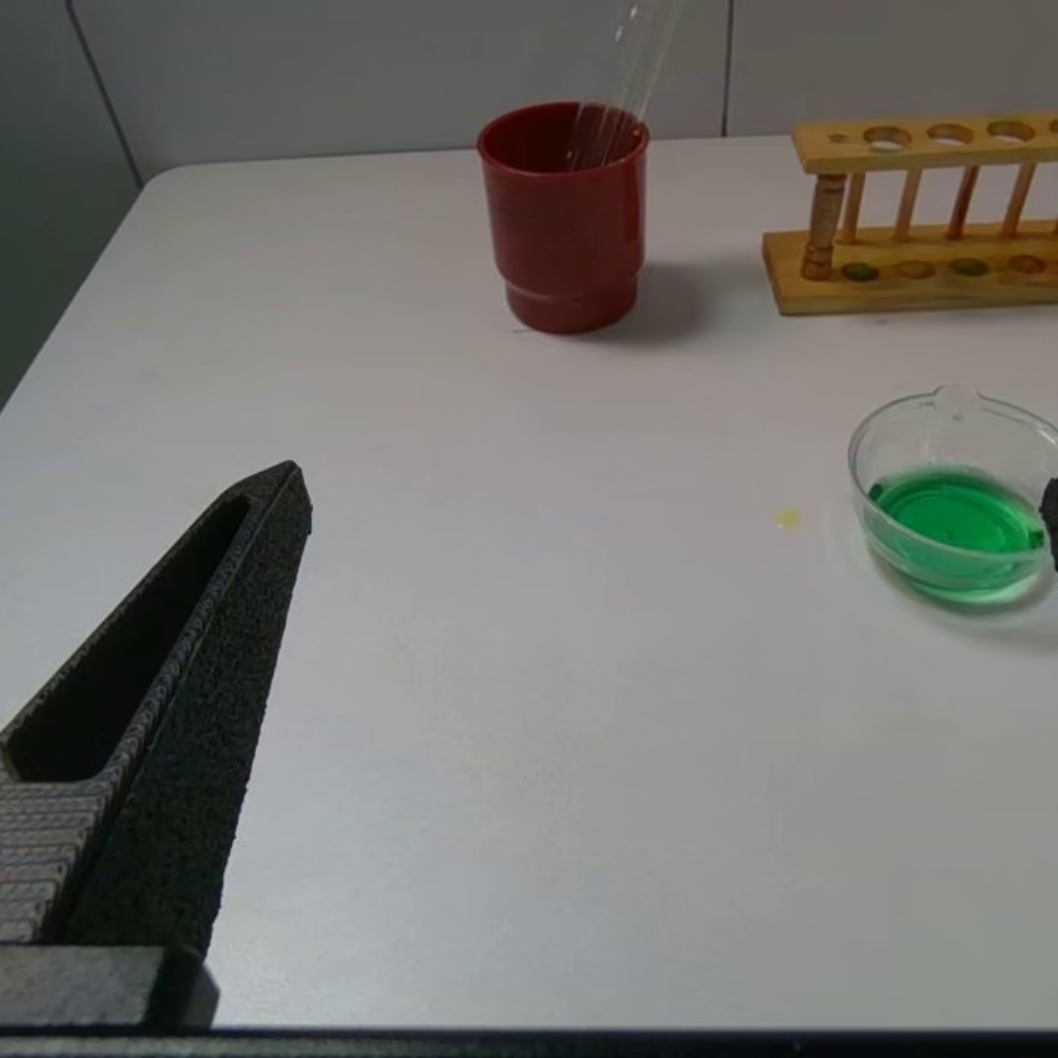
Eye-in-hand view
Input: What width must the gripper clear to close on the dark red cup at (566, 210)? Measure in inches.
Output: Approximately 2.9 inches.
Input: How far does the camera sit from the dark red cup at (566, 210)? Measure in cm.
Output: It's 43.3 centimeters away.
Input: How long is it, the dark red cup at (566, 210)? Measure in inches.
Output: I'd put the dark red cup at (566, 210) at 4.5 inches.
